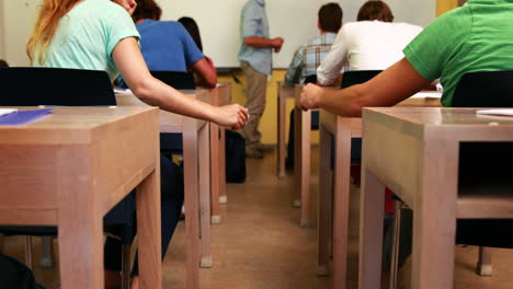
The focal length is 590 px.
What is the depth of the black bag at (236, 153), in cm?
381.2
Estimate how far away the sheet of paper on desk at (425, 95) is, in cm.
170.2
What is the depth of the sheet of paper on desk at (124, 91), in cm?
186.5
